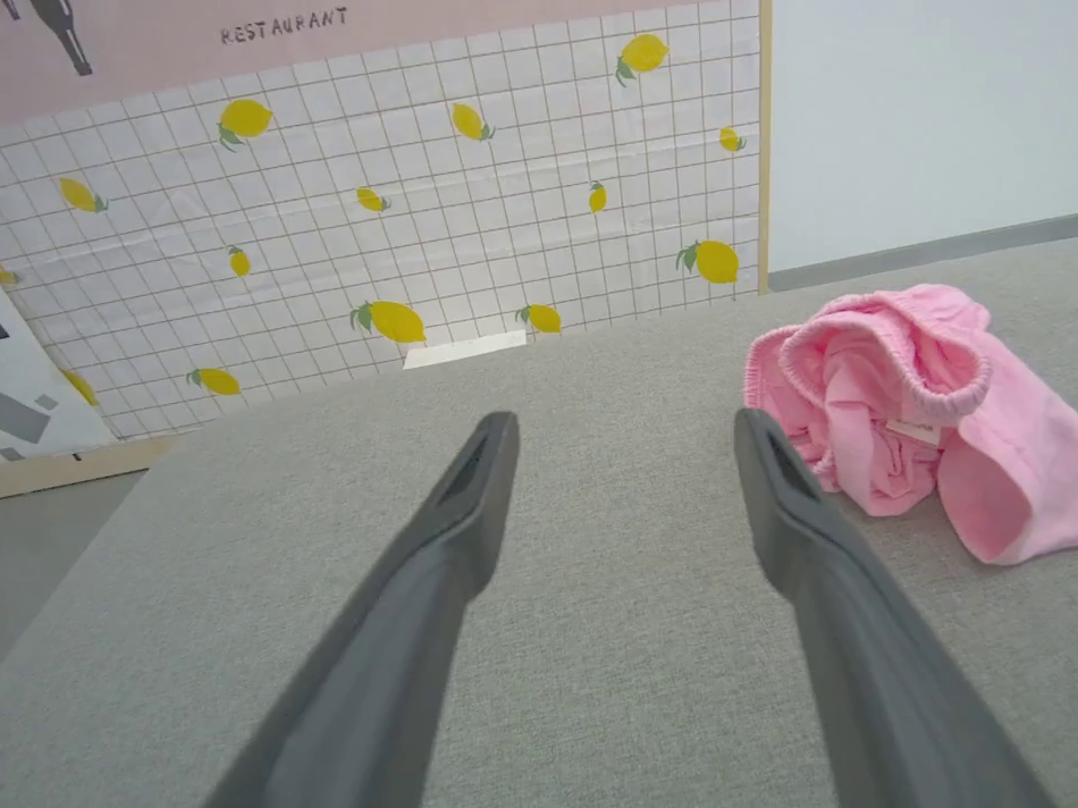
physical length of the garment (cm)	15.6
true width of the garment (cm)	9.9
